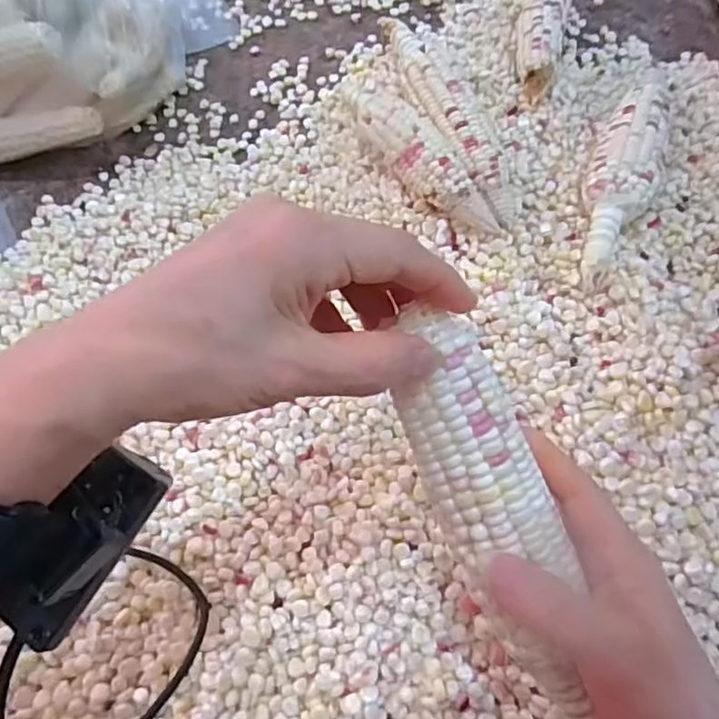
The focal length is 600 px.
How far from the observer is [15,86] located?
1.650ft

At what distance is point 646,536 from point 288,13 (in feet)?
1.939

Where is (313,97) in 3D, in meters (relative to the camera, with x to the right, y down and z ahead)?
(-0.043, -0.245, 0.560)

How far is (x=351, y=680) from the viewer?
0.331 meters

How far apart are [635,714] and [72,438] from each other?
19.8cm

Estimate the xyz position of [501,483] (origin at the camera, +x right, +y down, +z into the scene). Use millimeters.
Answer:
(50, 44, 212)

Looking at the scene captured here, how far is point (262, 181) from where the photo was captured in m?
0.519

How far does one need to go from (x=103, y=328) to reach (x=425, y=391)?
0.105 metres

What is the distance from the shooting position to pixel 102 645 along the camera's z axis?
347 mm

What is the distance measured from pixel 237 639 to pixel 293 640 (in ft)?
0.105

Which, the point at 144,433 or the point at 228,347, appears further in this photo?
the point at 144,433

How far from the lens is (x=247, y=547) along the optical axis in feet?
1.202

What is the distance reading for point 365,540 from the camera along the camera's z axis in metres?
0.357

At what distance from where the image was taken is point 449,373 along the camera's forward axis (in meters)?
0.207

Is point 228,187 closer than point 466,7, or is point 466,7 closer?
point 228,187

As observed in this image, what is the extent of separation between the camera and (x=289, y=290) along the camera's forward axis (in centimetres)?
17.1

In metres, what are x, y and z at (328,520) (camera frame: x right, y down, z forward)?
(-0.019, 0.100, 0.371)

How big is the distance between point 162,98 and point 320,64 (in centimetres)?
15.8

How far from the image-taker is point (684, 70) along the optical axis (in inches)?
21.59

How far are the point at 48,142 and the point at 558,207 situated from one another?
0.427 metres

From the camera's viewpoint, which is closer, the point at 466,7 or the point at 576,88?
the point at 576,88

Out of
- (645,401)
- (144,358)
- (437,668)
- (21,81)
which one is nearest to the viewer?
(144,358)

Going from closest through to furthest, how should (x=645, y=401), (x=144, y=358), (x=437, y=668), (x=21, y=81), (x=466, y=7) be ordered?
(x=144, y=358) → (x=437, y=668) → (x=645, y=401) → (x=21, y=81) → (x=466, y=7)
